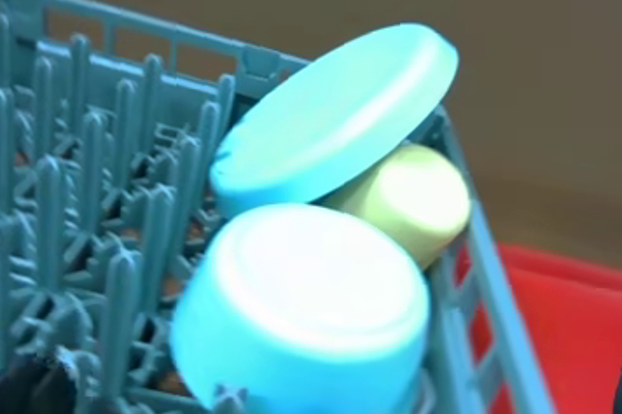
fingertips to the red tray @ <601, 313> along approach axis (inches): 10.3
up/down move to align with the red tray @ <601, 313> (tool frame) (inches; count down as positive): 7.9
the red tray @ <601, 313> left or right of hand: right
